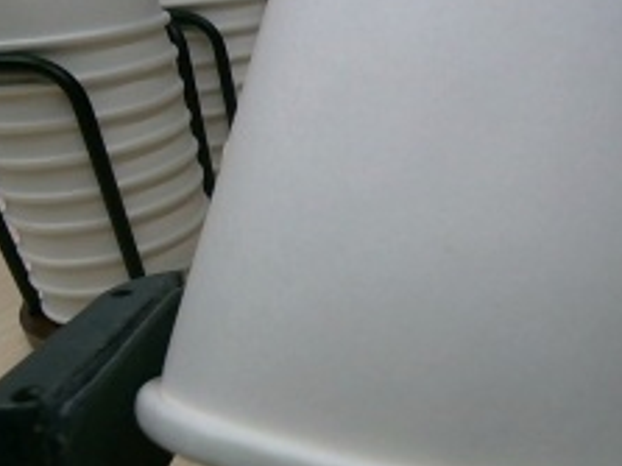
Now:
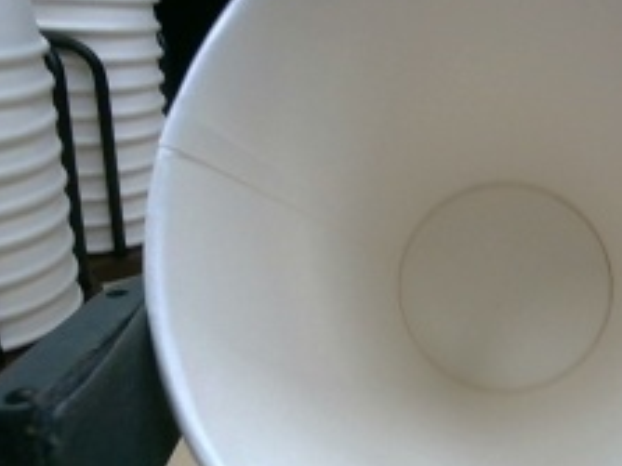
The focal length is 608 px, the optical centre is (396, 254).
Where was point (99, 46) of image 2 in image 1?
[215, 17]
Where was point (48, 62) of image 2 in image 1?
[171, 35]
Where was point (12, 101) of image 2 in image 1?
[143, 72]
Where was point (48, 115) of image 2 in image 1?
[176, 85]
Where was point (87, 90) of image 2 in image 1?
[209, 62]
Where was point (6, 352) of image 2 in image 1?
hidden
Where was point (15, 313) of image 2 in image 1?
hidden
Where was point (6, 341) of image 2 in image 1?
hidden
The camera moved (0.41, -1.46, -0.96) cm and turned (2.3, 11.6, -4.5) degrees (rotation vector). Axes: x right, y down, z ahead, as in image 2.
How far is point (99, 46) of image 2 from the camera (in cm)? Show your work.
Same point in image 1: (215, 17)
Lens distortion: small
With the camera's turn undone = (215, 17) rotated by (-2.3, -11.6, 4.5) degrees = (95, 7)
Disparity in y = 7 − 46 = -39 px
Pixels from centre = 7 − 254 = -247 px
Depth = (focal length × move down − pixels from centre × move ahead) ÷ disparity = (608 × (-1.46) − (-247) × (-0.96)) ÷ (-39) = (-887.68 − 237.12) ÷ (-39) = -1124.8 ÷ (-39) = 28.8 cm
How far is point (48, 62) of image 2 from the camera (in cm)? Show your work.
Same point in image 1: (171, 35)
Lens distortion: small
With the camera's turn undone = (171, 35) rotated by (-2.3, -11.6, 4.5) degrees = (42, 18)
Disparity in y = 18 − 62 = -44 px
Pixels from centre = 18 − 254 = -236 px
Depth = (focal length × move down − pixels from centre × move ahead) ÷ disparity = (608 × (-1.46) − (-236) × (-0.96)) ÷ (-44) = (-887.68 − 226.56) ÷ (-44) = -1114.24 ÷ (-44) = 25.3 cm
